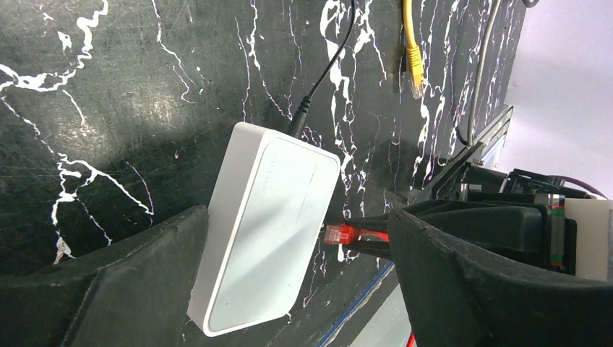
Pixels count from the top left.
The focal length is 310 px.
The forward distance from the fingertips along the gripper's pointing direction to the red connector at (343, 234) is 3.1 centimetres.
To reach the red connector at (343, 234), the hand has to go right.
